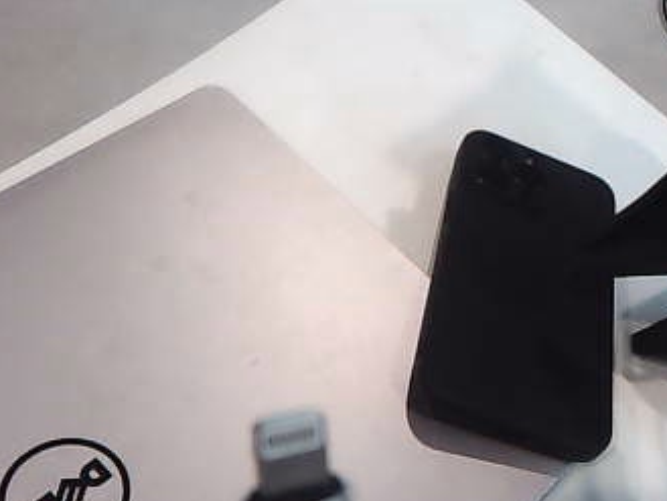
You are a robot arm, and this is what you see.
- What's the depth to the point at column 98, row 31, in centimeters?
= 138.5
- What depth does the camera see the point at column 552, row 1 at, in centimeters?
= 161.1
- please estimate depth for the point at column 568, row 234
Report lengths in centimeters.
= 41.3
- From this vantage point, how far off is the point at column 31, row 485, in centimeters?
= 30.5
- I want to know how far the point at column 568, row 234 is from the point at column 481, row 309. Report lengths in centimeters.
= 7.6
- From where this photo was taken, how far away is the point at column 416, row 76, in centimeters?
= 47.4
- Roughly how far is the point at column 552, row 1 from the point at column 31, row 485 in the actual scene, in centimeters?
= 148.1
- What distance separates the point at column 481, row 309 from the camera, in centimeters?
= 36.4
